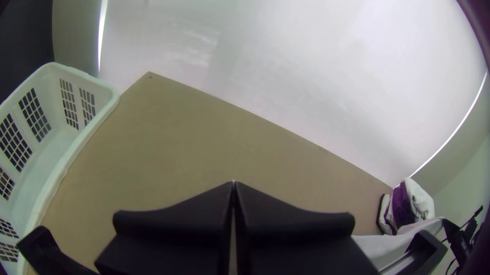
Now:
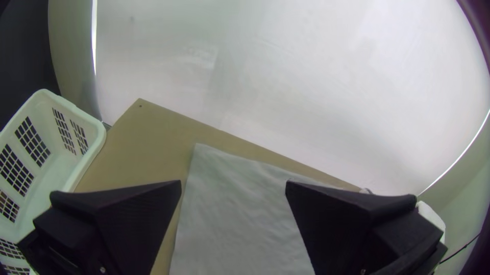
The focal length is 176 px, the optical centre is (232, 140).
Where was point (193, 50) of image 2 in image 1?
[201, 32]
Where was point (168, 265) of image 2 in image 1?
hidden
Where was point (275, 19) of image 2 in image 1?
[273, 10]
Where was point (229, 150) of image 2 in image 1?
[232, 116]
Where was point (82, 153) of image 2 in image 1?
[86, 123]
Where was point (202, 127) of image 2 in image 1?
[208, 97]
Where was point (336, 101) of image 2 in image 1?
[323, 80]
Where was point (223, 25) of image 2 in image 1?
[229, 12]
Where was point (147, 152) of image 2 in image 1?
[160, 112]
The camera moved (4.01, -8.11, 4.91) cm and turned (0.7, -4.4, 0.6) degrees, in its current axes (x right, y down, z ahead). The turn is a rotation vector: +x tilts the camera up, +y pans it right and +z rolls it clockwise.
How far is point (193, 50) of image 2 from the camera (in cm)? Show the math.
In image 1: (201, 32)
Lens distortion: too large to triangulate
Estimated depth ~ 41.7 cm
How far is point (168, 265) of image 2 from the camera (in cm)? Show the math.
In image 1: hidden, so can't triangulate
Estimated depth ~ 21.3 cm
